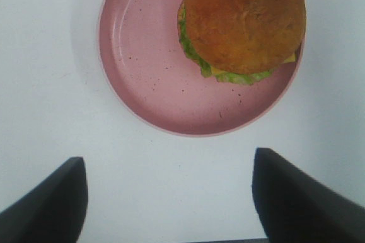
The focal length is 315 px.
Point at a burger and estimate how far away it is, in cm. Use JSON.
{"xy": [242, 16], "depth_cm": 24.4}
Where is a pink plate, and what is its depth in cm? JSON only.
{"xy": [144, 67], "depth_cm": 35.1}
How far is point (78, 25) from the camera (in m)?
0.353
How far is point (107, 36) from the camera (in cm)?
34.1
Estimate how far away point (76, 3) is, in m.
0.351
